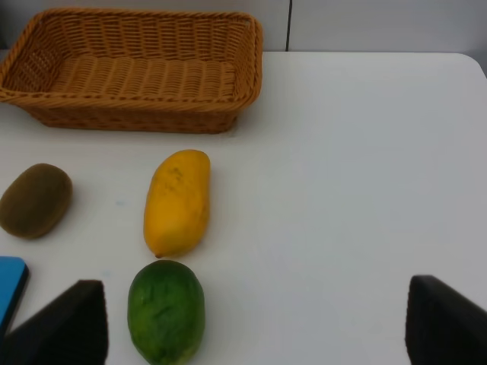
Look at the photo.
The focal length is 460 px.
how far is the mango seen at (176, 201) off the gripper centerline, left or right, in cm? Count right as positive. -6.1
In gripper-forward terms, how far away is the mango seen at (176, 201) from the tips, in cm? 27.1
